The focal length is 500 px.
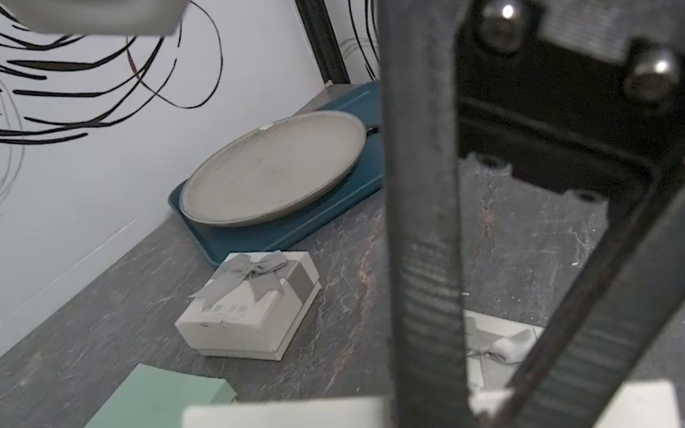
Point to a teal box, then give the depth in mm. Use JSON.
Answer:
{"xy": [157, 423], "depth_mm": 324}

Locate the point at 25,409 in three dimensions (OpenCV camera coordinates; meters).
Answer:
(-0.235, 0.143, 0.434)

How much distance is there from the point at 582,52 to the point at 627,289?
3.0 centimetres

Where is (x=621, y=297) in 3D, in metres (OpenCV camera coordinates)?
(0.037, 0.010, 0.060)

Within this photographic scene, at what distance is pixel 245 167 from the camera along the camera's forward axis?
611 mm

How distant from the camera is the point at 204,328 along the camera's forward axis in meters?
0.38

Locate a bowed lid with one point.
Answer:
(499, 344)

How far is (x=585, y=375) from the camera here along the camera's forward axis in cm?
6.0

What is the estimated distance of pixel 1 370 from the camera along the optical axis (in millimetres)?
489

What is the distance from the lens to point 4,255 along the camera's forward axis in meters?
0.55

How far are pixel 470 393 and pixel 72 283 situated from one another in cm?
59.0

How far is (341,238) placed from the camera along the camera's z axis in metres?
0.47

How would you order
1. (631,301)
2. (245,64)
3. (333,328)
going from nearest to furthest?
1. (631,301)
2. (333,328)
3. (245,64)

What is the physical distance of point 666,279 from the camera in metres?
0.06

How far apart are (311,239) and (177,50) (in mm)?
313

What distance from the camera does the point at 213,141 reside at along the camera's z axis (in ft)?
2.28

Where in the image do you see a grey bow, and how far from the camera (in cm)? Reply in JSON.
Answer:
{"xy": [252, 270], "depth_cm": 40.0}

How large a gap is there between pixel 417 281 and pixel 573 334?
2.2cm

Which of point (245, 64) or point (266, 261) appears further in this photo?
point (245, 64)

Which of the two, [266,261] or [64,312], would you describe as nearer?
[266,261]
